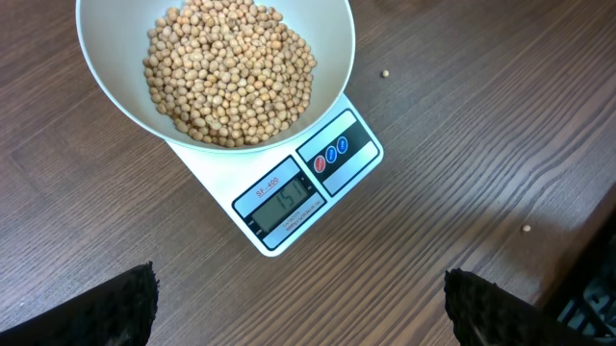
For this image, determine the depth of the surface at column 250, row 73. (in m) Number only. 0.236
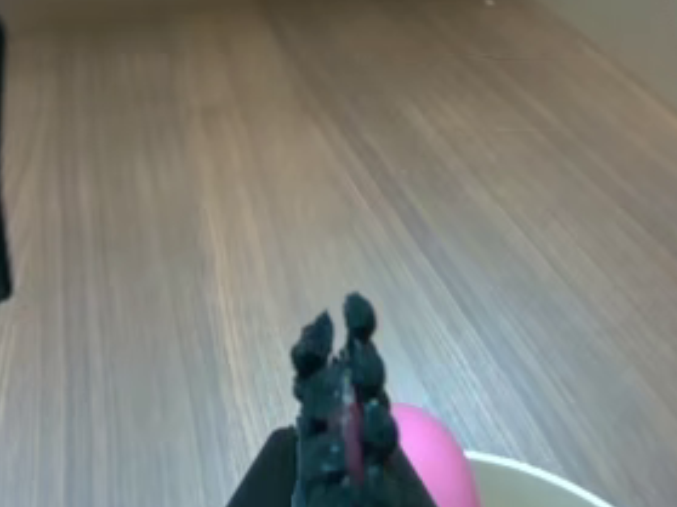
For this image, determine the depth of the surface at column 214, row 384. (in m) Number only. 0.432
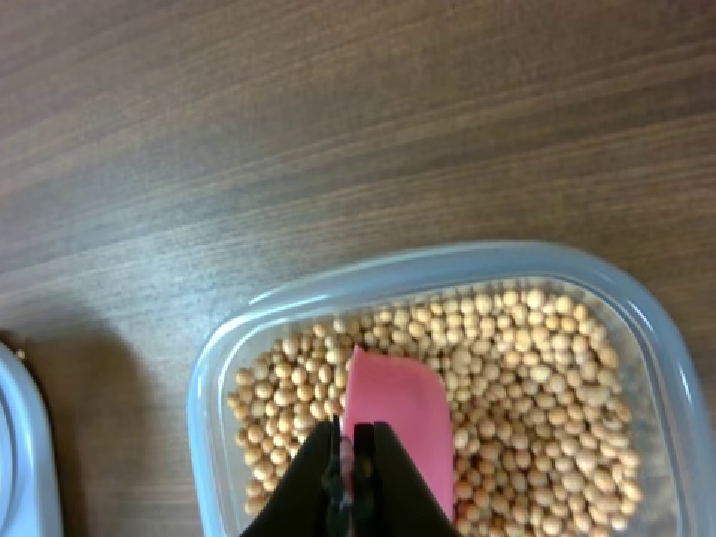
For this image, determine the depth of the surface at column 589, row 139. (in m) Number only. 0.199
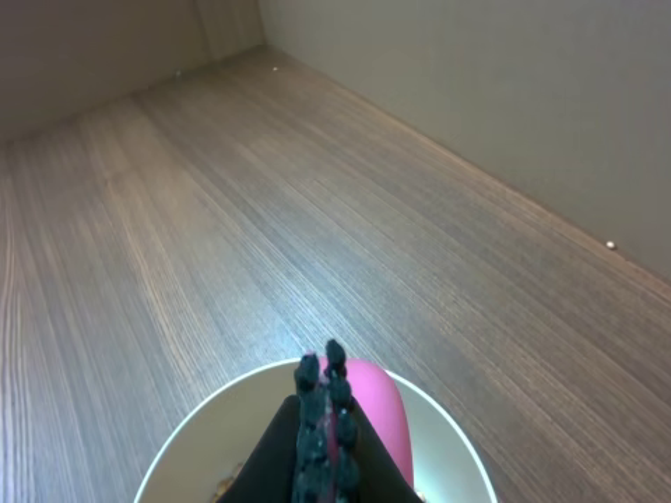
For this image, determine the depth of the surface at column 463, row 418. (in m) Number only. 0.323
